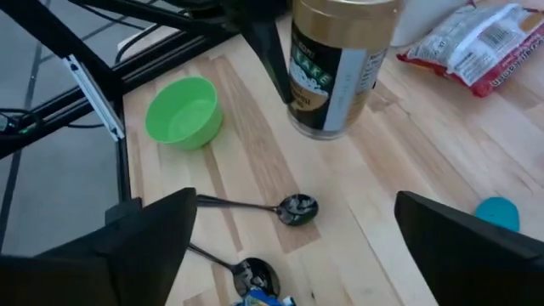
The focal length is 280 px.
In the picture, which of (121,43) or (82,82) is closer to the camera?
(82,82)

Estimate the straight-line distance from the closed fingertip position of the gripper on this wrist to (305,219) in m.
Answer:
0.204

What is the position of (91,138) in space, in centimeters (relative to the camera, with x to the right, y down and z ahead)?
(-121.6, -10.5, 184.2)

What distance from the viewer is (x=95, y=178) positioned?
165.3cm

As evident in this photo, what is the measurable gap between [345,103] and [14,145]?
66.6 centimetres

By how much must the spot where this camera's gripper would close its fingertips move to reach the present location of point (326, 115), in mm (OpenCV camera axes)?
(26, -45, 77)

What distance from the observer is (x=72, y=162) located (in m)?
1.780

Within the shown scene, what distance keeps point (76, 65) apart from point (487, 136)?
1.961 ft

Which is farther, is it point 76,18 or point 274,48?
point 76,18

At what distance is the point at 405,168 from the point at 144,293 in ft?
1.015

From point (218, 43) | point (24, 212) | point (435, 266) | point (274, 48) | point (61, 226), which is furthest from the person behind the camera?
point (24, 212)

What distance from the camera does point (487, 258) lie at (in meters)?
0.066

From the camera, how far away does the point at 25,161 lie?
1.938 metres

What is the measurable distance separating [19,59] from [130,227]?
12.138 ft

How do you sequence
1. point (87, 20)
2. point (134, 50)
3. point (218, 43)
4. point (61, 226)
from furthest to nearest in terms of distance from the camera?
point (87, 20) > point (61, 226) > point (134, 50) > point (218, 43)

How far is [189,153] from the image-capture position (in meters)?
0.421

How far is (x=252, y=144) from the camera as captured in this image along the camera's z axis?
0.394 metres

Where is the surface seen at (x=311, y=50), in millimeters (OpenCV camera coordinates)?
(22, -57, 152)

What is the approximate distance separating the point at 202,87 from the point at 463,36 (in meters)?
0.356

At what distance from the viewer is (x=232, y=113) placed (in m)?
0.434

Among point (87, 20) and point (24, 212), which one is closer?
point (24, 212)

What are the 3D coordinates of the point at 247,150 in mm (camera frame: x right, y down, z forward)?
(-35, -6, 393)

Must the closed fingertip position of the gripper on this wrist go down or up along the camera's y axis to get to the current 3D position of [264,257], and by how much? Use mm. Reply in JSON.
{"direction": "down", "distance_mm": 99}

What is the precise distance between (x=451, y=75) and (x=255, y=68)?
285mm

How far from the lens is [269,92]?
0.433 metres

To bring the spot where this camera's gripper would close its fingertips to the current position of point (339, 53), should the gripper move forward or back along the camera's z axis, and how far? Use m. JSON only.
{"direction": "forward", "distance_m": 0.037}

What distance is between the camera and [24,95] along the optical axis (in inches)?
92.71
